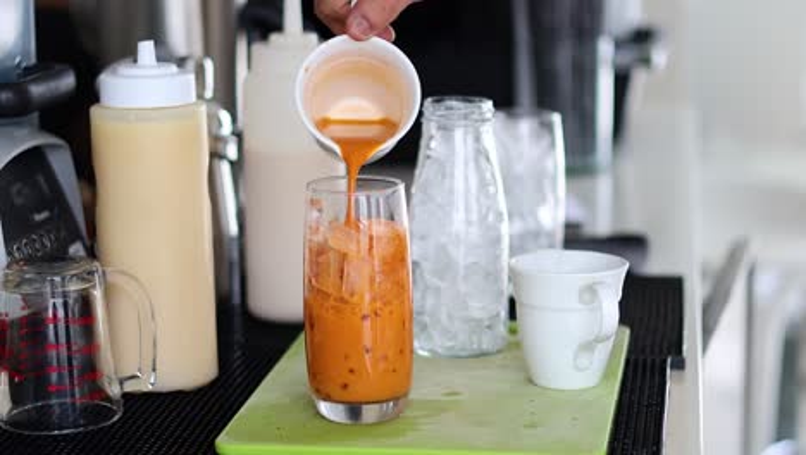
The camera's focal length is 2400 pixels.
### What's the camera depth reading for the white ceramic cup at x=567, y=314 in metres? No need to be exact.
Somewhere near 1.5 m.

### Is the glass mug handle at x=143, y=324 less than 0.6 m from the camera? Reply YES or NO.
NO

### How far off is the clear squeeze bottle at x=155, y=214 from whoever took this picture in metres? No need to be exact.
About 1.5 m from the camera.

### What's the spatial distance between the clear squeeze bottle at x=155, y=214 and the white ceramic cup at x=567, y=314 in metres? No need to be exact.
Looks like 0.3 m.

### Tell me the distance from the viewpoint to the spot at pixel x=176, y=214. (in metres) No need to be exact.
Around 1.5 m.

### How far off is the glass mug handle at x=143, y=324 from the spot at pixel x=467, y=107 in metres? No need to be exact.
Estimated: 0.3 m.

### The bottle lid at x=147, y=83 — depth in metres? No need to be exact.
Maybe 1.5 m.

### Camera-to-spot at pixel x=157, y=242 range in metres? No need to be exact.
Around 1.5 m.

